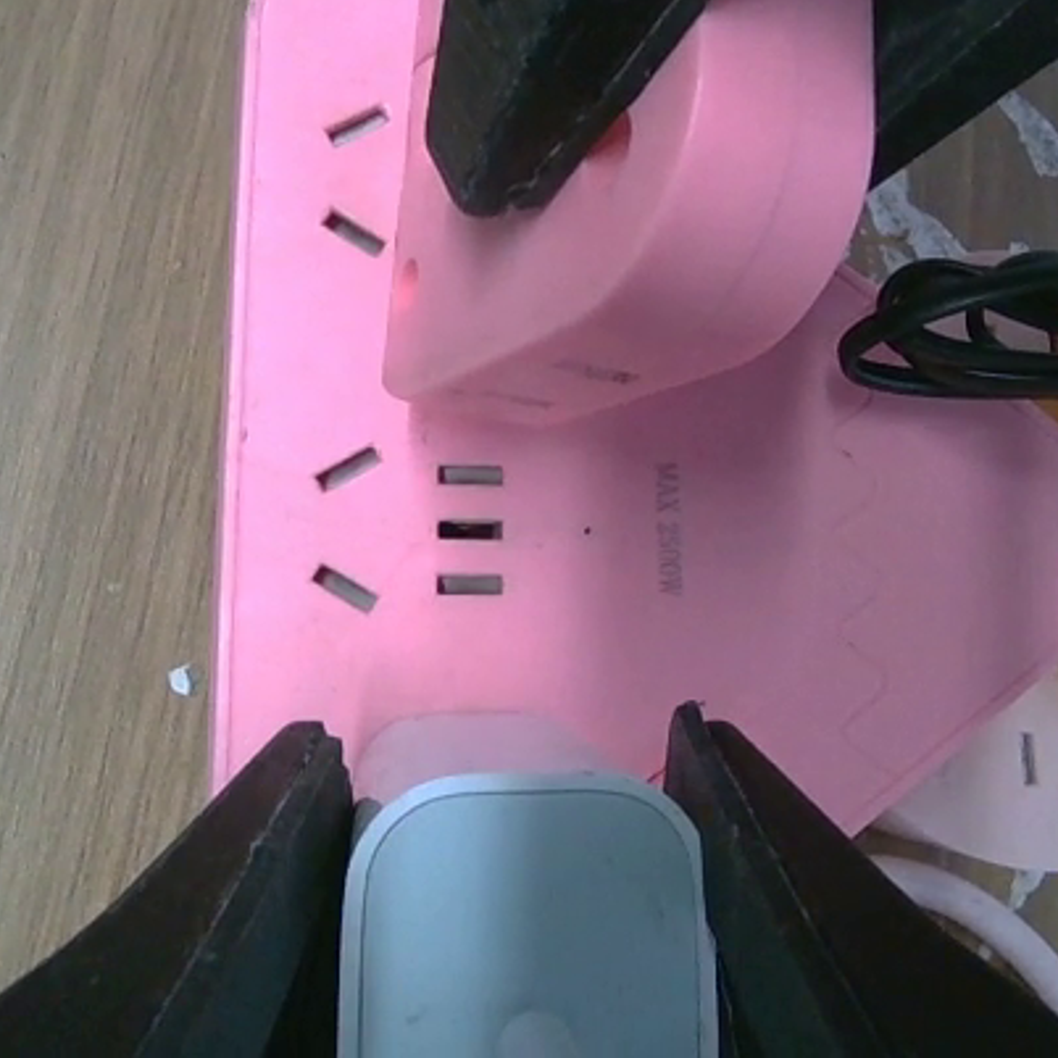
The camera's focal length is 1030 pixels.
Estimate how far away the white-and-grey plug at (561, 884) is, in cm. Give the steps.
Actual size ≈ 2.6 cm
Endpoints: (346, 884), (701, 884)
Size in pixels = 701 − 346 = 355 px
Depth = focal length × actual size ÷ size in pixels = 1030 × 2.6 ÷ 355 = 7.5 cm
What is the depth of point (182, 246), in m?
0.171
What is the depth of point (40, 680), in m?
0.147
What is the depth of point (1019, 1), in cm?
6.8
